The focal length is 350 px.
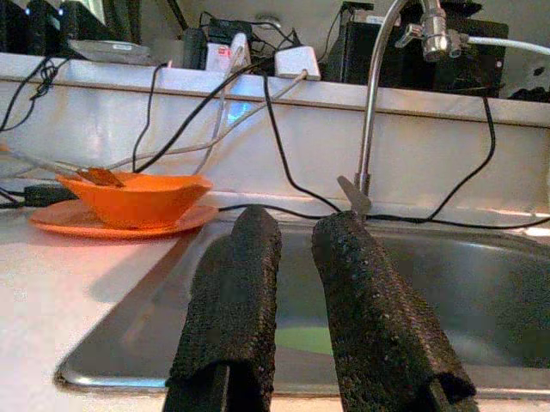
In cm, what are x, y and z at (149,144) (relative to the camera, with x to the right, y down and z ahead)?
(-21.4, -9.7, 58.7)

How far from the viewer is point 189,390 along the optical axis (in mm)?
56

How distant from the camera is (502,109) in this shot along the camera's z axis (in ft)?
1.986

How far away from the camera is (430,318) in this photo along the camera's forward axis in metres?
0.064

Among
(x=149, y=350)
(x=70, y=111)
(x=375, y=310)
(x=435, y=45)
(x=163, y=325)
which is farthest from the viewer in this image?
(x=70, y=111)

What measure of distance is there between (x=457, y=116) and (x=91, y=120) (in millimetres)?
634

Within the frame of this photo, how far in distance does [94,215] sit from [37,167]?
0.694ft

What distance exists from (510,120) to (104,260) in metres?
0.685

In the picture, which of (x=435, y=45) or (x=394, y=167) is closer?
(x=435, y=45)

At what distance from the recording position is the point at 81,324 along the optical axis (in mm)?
197

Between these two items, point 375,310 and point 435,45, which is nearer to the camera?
point 375,310

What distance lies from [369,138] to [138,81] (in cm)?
39.1

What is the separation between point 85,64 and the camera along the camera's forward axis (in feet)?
1.826

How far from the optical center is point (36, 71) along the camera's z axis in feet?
1.806

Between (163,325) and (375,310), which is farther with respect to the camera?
(163,325)

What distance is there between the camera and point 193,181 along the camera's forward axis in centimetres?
50.4

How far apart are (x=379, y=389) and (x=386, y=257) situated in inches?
1.07

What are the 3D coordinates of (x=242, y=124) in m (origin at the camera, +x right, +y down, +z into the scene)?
(-0.053, -0.131, 0.588)

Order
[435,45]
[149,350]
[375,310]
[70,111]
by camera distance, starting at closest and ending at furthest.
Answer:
[375,310]
[149,350]
[435,45]
[70,111]

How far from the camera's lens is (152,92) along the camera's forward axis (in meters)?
0.553

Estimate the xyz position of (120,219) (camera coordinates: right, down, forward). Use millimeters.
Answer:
(-180, 21, 401)

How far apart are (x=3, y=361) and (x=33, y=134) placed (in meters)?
0.538

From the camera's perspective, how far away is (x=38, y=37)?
23.69 inches
